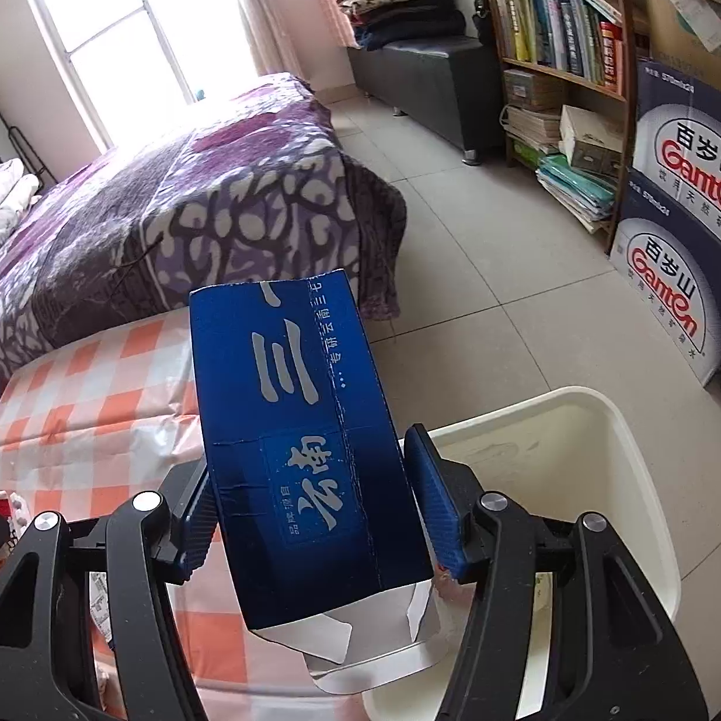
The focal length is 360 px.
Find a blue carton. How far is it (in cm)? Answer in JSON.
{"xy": [300, 429], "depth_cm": 10.1}
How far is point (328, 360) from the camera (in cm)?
11.1
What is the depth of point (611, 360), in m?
0.47
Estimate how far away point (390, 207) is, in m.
0.45
